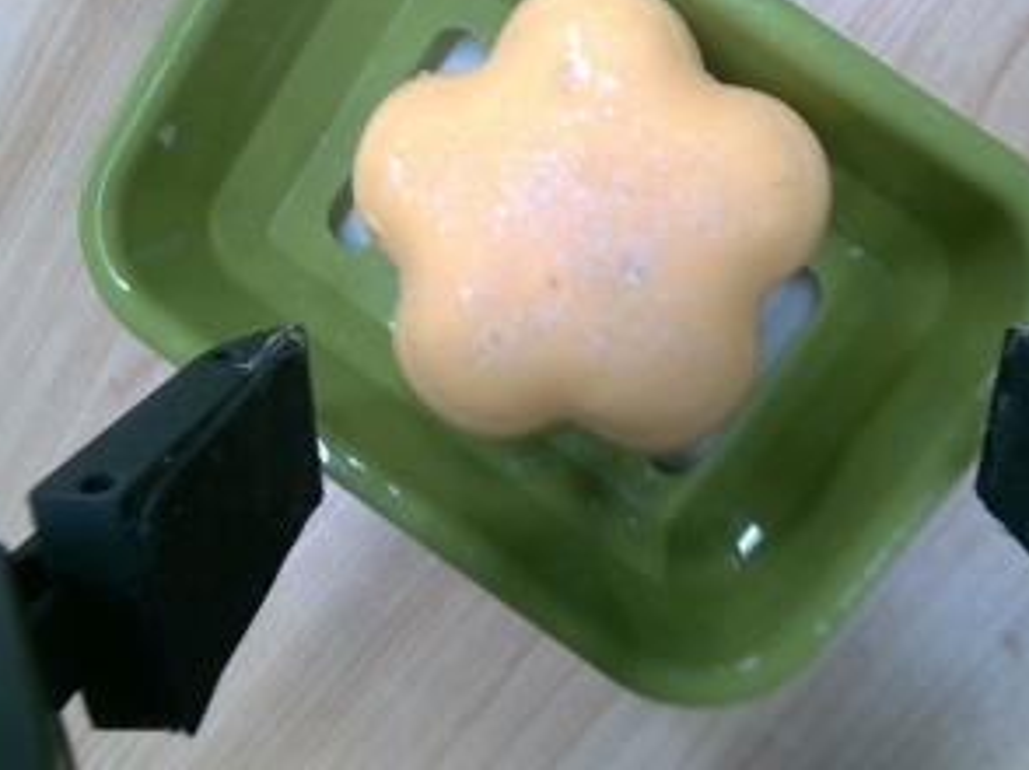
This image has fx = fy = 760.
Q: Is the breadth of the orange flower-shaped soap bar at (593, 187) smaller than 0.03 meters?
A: no
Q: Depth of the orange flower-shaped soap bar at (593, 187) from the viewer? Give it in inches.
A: 3.7 inches
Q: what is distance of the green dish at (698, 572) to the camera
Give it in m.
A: 0.127 meters
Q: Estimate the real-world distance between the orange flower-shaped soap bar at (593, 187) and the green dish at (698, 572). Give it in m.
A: 0.069 meters
